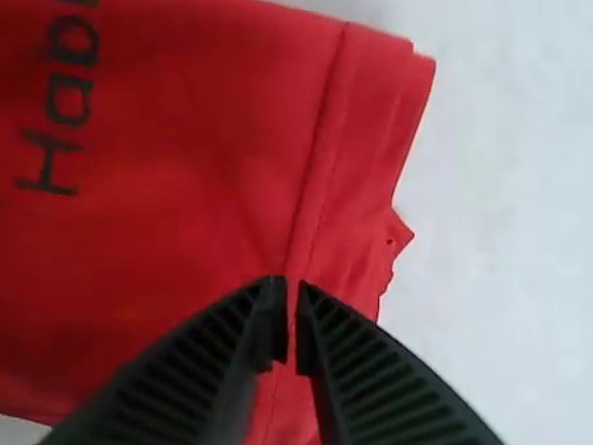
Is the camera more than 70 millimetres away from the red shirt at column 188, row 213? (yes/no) yes
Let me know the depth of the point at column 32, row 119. approx. 158 millimetres
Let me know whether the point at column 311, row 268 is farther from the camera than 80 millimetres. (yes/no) yes
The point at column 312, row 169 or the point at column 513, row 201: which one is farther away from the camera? the point at column 513, row 201
